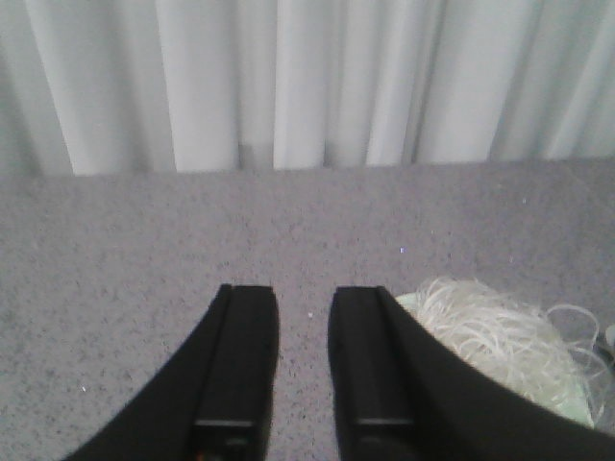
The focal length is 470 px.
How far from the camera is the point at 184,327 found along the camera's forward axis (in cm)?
42.6

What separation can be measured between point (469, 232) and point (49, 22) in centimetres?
51.2

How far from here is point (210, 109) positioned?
58.8 centimetres

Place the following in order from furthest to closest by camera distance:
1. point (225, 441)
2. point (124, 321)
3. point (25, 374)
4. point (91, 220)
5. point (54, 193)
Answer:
point (54, 193), point (91, 220), point (124, 321), point (25, 374), point (225, 441)

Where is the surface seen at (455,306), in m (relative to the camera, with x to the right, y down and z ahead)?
(0.111, 0.074, 0.356)

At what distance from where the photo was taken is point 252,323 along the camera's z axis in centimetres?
9.7

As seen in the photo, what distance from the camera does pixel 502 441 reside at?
61 millimetres

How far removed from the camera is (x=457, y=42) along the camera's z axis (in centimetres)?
58.7

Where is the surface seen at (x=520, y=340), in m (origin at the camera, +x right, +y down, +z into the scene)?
(0.145, 0.090, 0.326)

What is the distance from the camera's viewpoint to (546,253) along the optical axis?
1.701 feet

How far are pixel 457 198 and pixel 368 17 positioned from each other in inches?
9.61

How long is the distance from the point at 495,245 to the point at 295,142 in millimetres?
277

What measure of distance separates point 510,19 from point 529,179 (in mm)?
207

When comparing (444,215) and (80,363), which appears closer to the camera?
(80,363)

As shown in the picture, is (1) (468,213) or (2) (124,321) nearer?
(2) (124,321)

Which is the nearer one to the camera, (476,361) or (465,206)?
(476,361)

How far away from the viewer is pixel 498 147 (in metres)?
0.690

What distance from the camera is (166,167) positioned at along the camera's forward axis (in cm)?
65.0

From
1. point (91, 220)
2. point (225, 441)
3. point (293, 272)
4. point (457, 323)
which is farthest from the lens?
point (91, 220)

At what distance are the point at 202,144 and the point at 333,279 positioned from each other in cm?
26.2

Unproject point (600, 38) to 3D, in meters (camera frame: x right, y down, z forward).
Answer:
(0.355, -0.207, 0.577)

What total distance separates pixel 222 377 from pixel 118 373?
0.355 m

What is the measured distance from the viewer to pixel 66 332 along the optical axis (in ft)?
1.374
